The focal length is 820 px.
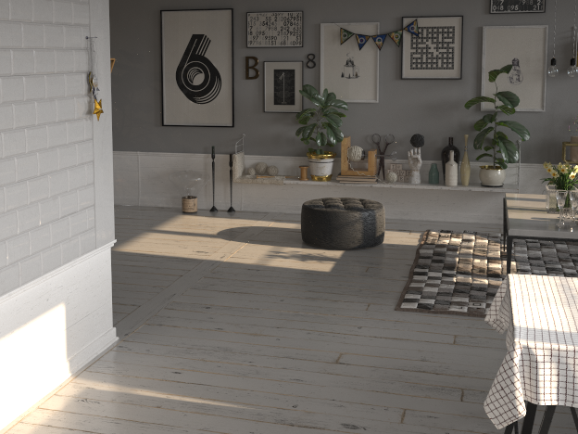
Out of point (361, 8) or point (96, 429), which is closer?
point (96, 429)

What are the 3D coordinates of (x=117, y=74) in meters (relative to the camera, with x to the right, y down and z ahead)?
(-1.88, -1.55, 8.77)

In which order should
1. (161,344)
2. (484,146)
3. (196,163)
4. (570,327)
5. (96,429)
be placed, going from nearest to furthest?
1. (570,327)
2. (96,429)
3. (161,344)
4. (484,146)
5. (196,163)

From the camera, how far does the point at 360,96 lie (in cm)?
819

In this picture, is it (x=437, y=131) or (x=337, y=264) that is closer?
(x=337, y=264)

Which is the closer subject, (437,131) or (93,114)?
(93,114)

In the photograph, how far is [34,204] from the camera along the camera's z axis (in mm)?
3795

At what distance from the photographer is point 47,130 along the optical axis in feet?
12.7

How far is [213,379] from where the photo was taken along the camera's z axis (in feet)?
13.9

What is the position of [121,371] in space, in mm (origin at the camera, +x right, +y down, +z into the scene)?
(-879, 807, 4331)

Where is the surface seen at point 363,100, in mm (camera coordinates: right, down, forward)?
(743, -1163, 8190)

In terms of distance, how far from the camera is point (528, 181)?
799 cm

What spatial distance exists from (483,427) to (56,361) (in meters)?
2.07

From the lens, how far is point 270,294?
18.8 ft

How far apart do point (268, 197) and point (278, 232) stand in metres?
1.02

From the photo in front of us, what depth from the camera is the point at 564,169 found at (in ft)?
19.4

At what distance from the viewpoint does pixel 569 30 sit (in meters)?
7.65

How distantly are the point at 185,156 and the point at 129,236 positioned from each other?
1556 millimetres

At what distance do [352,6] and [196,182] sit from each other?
7.73ft

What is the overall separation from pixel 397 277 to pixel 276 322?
137 cm

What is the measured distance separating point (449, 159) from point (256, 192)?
6.66 ft

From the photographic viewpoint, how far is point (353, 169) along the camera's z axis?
8219mm

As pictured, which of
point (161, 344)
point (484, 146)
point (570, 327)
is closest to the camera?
point (570, 327)
